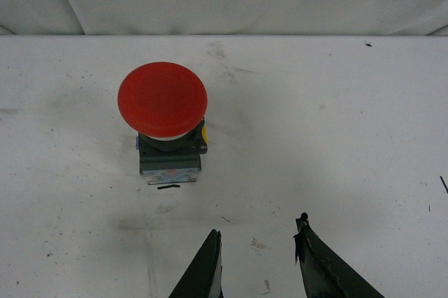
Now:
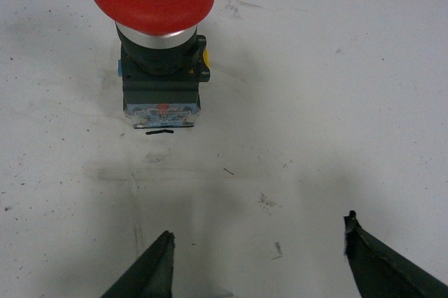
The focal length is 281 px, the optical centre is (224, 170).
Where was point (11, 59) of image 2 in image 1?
[51, 130]
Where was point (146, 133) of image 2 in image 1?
[157, 188]
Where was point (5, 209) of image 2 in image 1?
[48, 255]
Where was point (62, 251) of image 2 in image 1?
[91, 289]
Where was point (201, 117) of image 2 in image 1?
[203, 173]
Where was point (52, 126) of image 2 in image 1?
[83, 185]
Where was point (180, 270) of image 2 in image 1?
out of view
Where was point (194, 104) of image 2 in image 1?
[196, 168]
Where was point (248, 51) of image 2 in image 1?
[243, 112]
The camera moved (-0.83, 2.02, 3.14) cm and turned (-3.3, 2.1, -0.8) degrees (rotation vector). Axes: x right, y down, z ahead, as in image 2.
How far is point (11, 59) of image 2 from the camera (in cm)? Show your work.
Match in image 1: (51, 130)
Lens distortion: small
Corrected for the turn = (51, 130) rotated by (3.3, -2.1, 0.8) degrees = (35, 110)
Shift in y = 110 - 59 = 51 px
Pixels from centre = 110 - 170 = -60 px
Depth = (focal length · move down - pixels from centre · move ahead) / shift = (281 · 2.02 - (-60) · 3.14) / 51 = (567.62 - (-188.4)) / 51 = 756.02 / 51 = 14.8 cm
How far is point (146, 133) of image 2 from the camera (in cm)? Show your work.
Match in image 1: (157, 188)
Lens distortion: small
Corrected for the turn = (157, 188) rotated by (3.3, -2.1, 0.8) degrees = (146, 171)
Shift in y = 171 - 133 = 38 px
Pixels from centre = 171 - 170 = 1 px
Depth = (focal length · move down - pixels from centre · move ahead) / shift = (281 · 2.02 - 1 · 3.14) / 38 = (567.62 - 3.14) / 38 = 564.48 / 38 = 14.9 cm
